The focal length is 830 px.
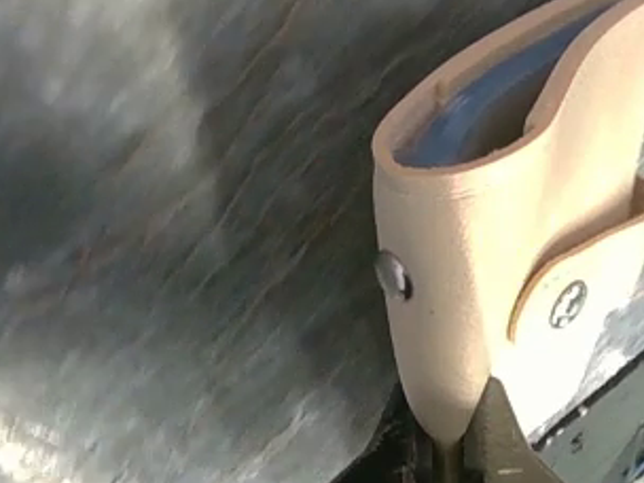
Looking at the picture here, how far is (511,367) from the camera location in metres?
0.130

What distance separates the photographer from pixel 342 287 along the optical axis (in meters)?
0.138

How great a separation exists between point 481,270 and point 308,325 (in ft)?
0.155

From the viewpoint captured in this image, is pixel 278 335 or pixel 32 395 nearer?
pixel 32 395

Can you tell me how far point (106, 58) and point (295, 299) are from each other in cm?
5.1

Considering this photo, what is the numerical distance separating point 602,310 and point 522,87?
60 millimetres

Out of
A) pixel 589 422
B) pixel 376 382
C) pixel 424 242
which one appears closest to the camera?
pixel 424 242

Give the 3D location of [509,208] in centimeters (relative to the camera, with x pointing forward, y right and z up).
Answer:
(9.6, 2.2, 0.4)

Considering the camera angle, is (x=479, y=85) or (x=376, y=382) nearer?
(x=479, y=85)

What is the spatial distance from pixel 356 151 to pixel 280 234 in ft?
0.054

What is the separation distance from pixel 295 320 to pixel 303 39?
1.87 inches

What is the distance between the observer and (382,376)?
0.522 ft

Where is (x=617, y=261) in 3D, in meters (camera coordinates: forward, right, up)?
(0.141, 0.052, -0.003)

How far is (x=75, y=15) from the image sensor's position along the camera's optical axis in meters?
0.091

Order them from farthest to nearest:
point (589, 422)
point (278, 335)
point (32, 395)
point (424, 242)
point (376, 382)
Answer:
point (589, 422)
point (376, 382)
point (278, 335)
point (32, 395)
point (424, 242)

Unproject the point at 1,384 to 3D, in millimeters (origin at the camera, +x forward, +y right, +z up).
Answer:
(111, -40, -18)

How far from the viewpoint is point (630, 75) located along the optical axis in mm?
122

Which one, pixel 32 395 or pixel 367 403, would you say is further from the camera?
pixel 367 403

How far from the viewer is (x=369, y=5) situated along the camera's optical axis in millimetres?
111

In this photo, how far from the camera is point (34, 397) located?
0.115 m

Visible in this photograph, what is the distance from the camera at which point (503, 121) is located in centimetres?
10.4

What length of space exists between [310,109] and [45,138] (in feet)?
0.112

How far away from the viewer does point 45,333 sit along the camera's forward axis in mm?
110
